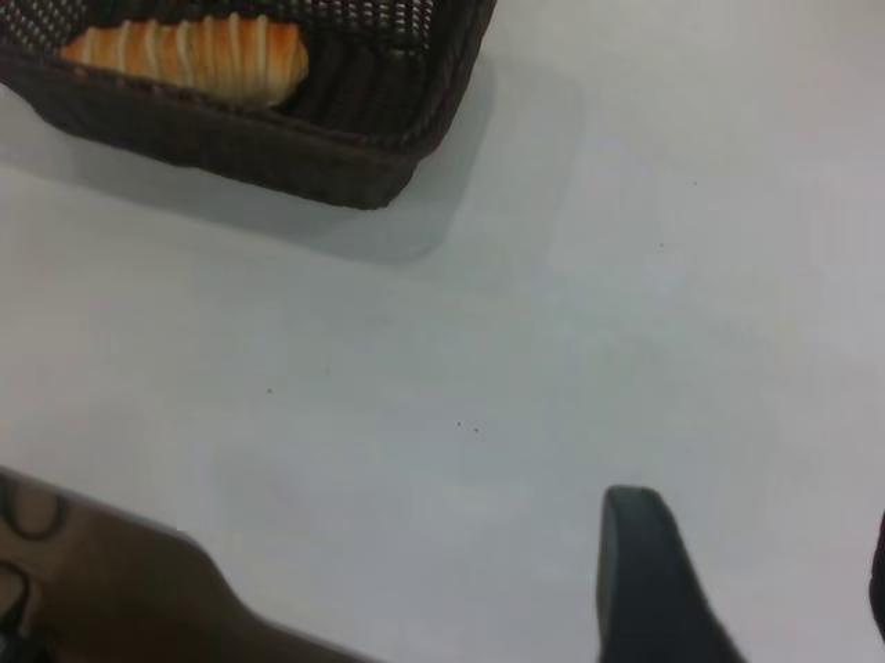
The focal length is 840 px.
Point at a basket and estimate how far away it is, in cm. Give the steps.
Pixel: (249, 140)
Edges: (31, 104), (458, 104)
Size in the image = 458 - 31 = 427 px
Actual size ≈ 25.1 cm
Depth = focal length * actual size / size in the image = 840 * 25.1 / 427 = 49.4 cm
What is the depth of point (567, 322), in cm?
50.2
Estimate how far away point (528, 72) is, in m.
0.604
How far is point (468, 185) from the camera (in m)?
0.550
